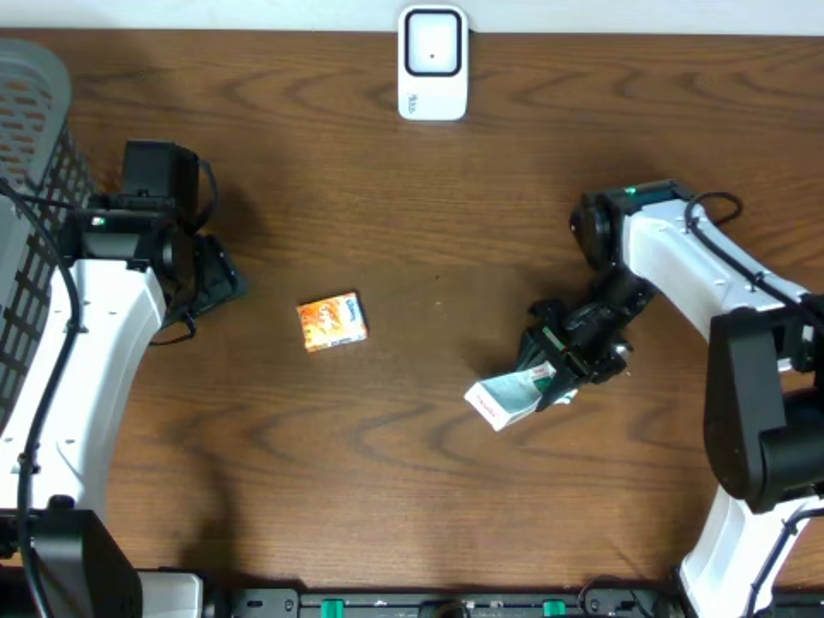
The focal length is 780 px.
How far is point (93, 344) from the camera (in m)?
0.487
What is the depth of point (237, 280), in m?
0.755
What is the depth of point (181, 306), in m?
0.683
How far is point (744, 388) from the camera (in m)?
0.490
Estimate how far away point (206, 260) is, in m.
0.733
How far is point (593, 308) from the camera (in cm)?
75.8
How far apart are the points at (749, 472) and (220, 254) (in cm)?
49.8
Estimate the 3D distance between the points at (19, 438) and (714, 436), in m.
0.440
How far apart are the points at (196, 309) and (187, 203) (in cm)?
12.3
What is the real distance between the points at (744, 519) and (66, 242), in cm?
50.9
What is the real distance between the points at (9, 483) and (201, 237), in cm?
35.0
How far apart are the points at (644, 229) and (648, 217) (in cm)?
1.3
